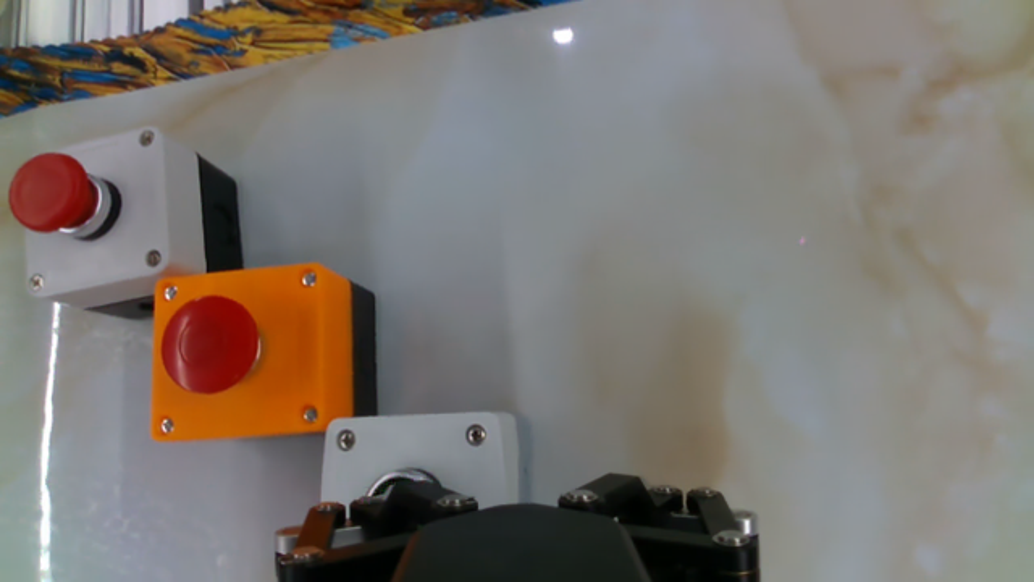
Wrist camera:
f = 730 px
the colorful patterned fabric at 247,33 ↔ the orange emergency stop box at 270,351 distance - 21.4 cm
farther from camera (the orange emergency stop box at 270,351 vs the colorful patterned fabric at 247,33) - the colorful patterned fabric
